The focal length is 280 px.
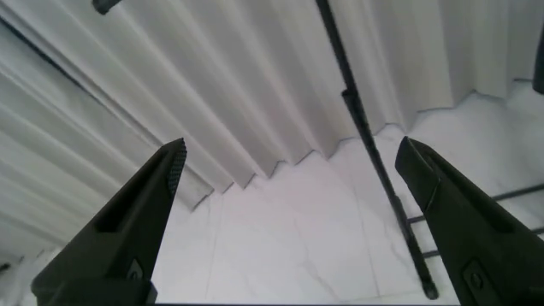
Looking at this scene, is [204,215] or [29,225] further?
[29,225]

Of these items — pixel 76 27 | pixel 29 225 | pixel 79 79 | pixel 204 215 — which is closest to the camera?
pixel 76 27

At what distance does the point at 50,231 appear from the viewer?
82.18 inches

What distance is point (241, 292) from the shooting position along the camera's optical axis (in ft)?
3.993

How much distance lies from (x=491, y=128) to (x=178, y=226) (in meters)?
1.704

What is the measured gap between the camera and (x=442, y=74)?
1203 millimetres

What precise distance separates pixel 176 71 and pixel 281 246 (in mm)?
910

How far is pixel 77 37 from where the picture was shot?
1.028 metres

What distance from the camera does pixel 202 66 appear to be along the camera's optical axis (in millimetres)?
1209

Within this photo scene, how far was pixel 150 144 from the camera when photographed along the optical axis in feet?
4.771

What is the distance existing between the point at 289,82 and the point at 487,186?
87.5cm

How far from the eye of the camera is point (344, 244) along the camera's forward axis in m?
1.146

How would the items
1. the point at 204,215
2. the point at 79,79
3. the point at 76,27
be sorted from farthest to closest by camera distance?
the point at 204,215 → the point at 79,79 → the point at 76,27

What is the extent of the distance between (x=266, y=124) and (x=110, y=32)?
75.6 cm

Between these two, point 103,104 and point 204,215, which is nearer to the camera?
point 103,104

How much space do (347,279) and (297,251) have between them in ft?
0.837

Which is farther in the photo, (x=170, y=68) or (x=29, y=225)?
(x=29, y=225)

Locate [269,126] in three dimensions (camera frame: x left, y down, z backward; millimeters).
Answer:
(11, -135, -1413)

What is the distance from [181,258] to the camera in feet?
5.037

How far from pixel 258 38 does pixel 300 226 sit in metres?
0.851

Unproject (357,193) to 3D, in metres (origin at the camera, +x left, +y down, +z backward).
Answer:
(-0.394, 0.188, -1.275)

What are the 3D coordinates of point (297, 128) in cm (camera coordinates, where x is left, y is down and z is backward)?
(-13.2, -12.6, -146.3)

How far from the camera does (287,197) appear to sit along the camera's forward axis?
4.764 ft
